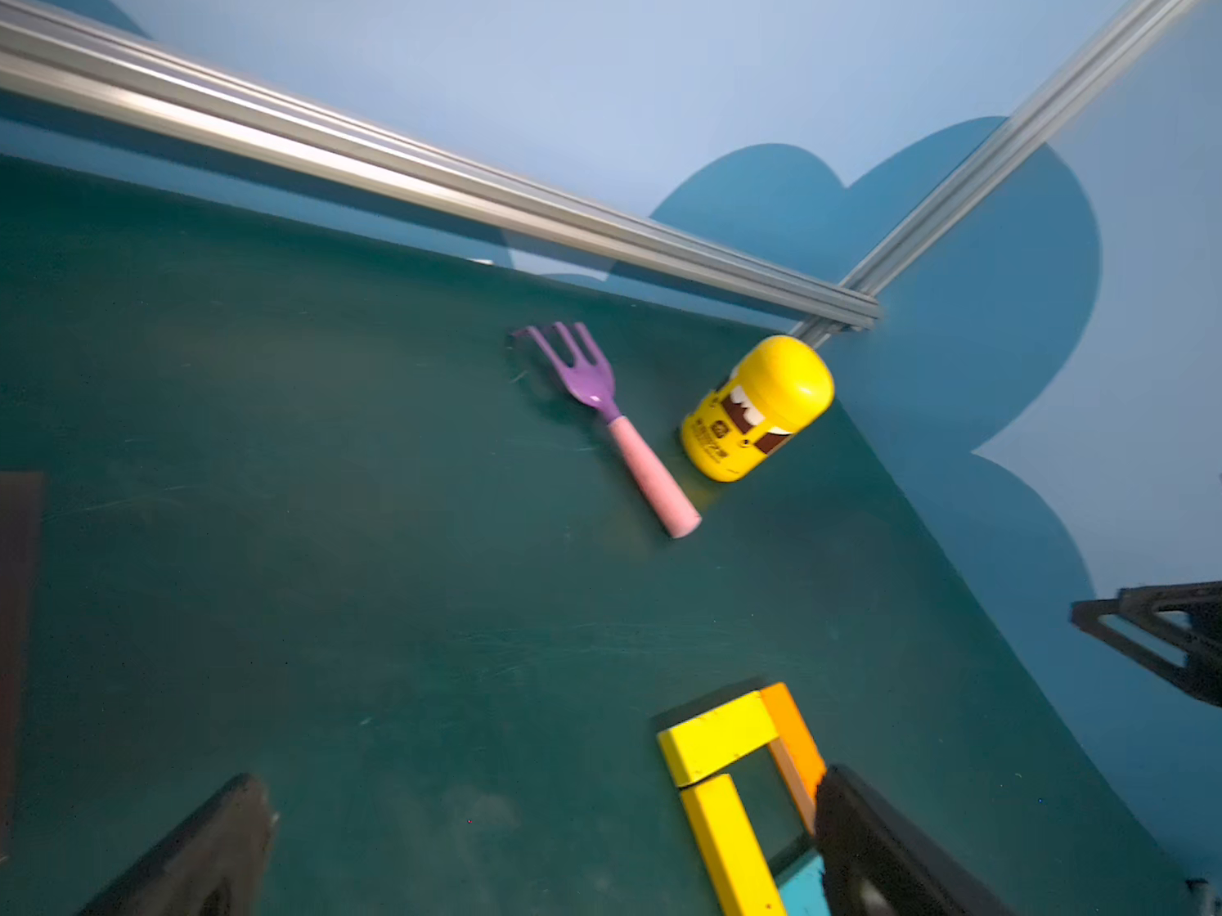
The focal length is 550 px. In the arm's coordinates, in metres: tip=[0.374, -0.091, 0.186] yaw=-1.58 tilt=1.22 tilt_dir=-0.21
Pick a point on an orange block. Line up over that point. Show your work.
Orange block: at (798, 757)
Going straight down, the gripper lands at: (326, 872)
Error right in the picture ≈ 0.273 m
Error up in the picture ≈ 0.067 m
Picture right, in the arm's axes = (cos(yaw), sin(yaw)) = (cos(-1.58), sin(-1.58)) = (-0.009, -1.000)
Picture up, in the arm's axes = (-sin(yaw), cos(yaw)) = (1.000, -0.009)
Move = error right · picture right + error up · picture up = 0.273 · (-0.009, -1.000) + 0.067 · (1.000, -0.009) = (0.065, -0.274) m
Goal = tip + move = (0.374, -0.091) + (0.065, -0.274) = (0.439, -0.365) m
Distance to move = √(0.065² + (-0.274)²) = 0.282 m
Lined up already (within 0.02 m)? 0.282 ≥ 0.02, so no
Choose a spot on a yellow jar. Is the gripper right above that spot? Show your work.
Yellow jar: at (776, 392)
Going straight down, the gripper lands at: (326, 872)
Error right in the picture ≈ 0.241 m
Error up in the picture ≈ 0.279 m
Picture right, in the arm's axes = (cos(yaw), sin(yaw)) = (cos(-1.58), sin(-1.58)) = (-0.009, -1.000)
Picture up, in the arm's axes = (-sin(yaw), cos(yaw)) = (1.000, -0.009)
Move = error right · picture right + error up · picture up = 0.241 · (-0.009, -1.000) + 0.279 · (1.000, -0.009) = (0.277, -0.244) m
Goal = tip + move = (0.374, -0.091) + (0.277, -0.244) = (0.651, -0.335) m
Distance to move = √(0.277² + (-0.244)²) = 0.369 m
Lined up (within 0.02 m)? 0.369 ≥ 0.02, so no
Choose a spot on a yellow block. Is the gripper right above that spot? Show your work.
Yellow block: at (711, 740)
Going straight down, the gripper lands at: (326, 872)
Error right in the picture ≈ 0.200 m
Error up in the picture ≈ 0.067 m
Picture right, in the arm's axes = (cos(yaw), sin(yaw)) = (cos(-1.58), sin(-1.58)) = (-0.009, -1.000)
Picture up, in the arm's axes = (-sin(yaw), cos(yaw)) = (1.000, -0.009)
Move = error right · picture right + error up · picture up = 0.200 · (-0.009, -1.000) + 0.067 · (1.000, -0.009) = (0.065, -0.201) m
Goal = tip + move = (0.374, -0.091) + (0.065, -0.201) = (0.439, -0.292) m
Distance to move = √(0.065² + (-0.201)²) = 0.211 m
Lined up (within 0.02 m)? 0.211 ≥ 0.02, so no
